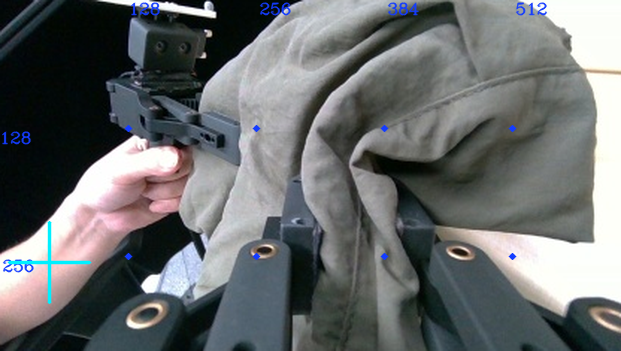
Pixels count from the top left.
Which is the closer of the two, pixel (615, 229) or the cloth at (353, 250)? the cloth at (353, 250)
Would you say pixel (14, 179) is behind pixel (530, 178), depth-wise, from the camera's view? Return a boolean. true
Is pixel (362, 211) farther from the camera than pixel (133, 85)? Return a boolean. false
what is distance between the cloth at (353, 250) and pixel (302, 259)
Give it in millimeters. 13mm
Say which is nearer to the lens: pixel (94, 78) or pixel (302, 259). pixel (302, 259)
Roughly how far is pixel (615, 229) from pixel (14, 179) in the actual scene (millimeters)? 1360mm
